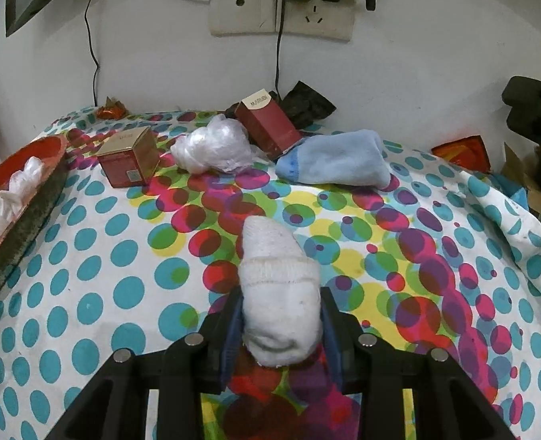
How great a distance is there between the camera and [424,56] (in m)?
0.189

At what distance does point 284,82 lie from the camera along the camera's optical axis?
272 mm

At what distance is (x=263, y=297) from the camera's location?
0.099m

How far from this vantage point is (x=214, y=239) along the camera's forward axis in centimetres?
16.9

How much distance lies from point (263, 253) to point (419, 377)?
0.279 ft

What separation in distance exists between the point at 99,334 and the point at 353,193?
0.726 feet

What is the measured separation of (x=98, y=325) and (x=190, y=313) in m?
0.067

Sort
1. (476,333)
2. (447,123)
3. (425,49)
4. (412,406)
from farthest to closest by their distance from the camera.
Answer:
(447,123) > (425,49) > (476,333) > (412,406)

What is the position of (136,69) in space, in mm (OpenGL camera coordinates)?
(-220, 246, -301)

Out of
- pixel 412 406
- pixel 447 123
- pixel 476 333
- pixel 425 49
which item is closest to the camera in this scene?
pixel 412 406

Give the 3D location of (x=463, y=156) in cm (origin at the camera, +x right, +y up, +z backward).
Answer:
(24.7, 8.5, -23.7)

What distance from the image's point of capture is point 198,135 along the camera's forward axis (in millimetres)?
201

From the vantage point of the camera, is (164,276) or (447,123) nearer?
(164,276)

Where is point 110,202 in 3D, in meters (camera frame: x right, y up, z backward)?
(-0.152, 0.018, -0.198)

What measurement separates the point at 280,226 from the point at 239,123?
0.130 m

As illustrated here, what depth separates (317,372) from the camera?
0.351ft

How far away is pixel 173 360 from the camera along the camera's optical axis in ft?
0.204

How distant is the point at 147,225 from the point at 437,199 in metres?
0.264

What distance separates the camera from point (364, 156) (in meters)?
0.183

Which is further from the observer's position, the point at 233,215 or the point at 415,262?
the point at 233,215

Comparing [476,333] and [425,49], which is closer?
[476,333]

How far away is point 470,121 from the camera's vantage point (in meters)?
0.215

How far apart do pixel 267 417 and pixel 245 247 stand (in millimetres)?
88
